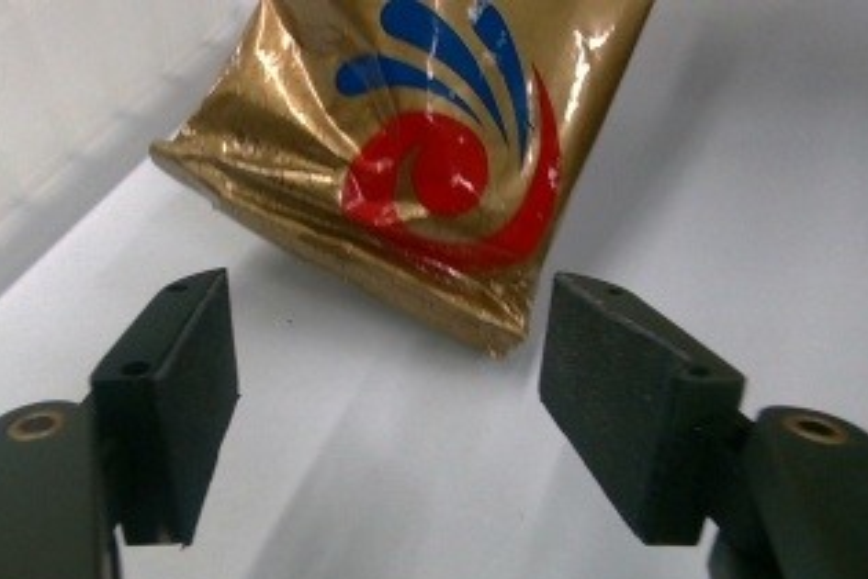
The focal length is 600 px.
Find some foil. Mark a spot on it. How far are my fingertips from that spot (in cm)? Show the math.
Where the fingertips would meet: pixel (403, 341), depth ≈ 11.2 cm
Foil: pixel (387, 133), depth ≈ 13.3 cm
Ahead = object depth - fingertip depth = 13.3 - 11.2 = 2.1 cm
Right of the fingertips ≈ -0.2 cm
Down from the fingertips ≈ -4.6 cm
Straight-line distance = √(ahead² + right² + down²) = √(2.1² + (-0.2)² + (-4.6)²) = 5.1 cm
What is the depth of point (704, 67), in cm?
21.6
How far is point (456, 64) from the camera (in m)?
0.129
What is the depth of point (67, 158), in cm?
20.4
